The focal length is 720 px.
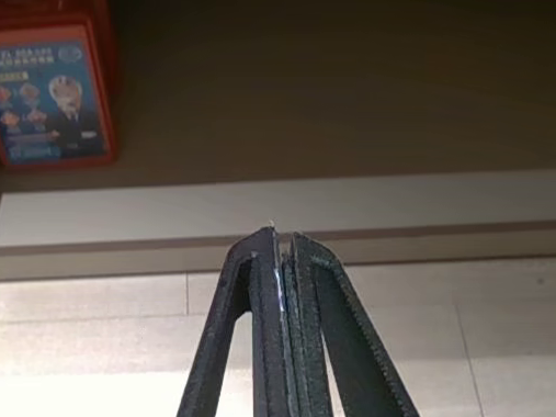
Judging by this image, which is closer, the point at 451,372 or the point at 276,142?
the point at 451,372

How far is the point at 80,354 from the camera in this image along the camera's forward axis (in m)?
0.760

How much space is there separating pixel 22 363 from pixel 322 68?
51.1 centimetres

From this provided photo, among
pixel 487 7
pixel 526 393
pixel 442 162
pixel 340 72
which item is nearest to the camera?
pixel 526 393

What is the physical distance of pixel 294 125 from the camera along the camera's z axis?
874 mm

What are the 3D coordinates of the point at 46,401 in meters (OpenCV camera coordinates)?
(-0.246, 0.204, 0.726)

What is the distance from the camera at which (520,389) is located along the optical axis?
76.6 cm

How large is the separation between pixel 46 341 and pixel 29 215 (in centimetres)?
14.2

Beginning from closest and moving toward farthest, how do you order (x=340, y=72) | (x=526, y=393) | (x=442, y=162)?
1. (x=526, y=393)
2. (x=442, y=162)
3. (x=340, y=72)

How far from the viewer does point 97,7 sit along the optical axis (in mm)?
737

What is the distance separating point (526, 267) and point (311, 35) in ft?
1.304

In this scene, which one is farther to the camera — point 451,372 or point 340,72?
point 340,72

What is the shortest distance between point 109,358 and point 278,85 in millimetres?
395

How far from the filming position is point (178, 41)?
37.41 inches

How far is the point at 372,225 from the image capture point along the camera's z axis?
0.794 metres

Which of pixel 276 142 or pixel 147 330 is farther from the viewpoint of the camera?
pixel 276 142

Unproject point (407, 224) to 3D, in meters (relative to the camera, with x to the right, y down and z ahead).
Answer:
(0.140, 0.019, 0.797)

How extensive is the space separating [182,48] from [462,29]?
1.196 ft

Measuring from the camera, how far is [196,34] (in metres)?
0.959

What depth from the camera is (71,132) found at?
781 mm

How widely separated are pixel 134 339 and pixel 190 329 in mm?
63

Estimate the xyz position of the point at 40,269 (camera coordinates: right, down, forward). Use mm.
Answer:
(-273, 69, 797)

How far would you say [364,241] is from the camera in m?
0.806
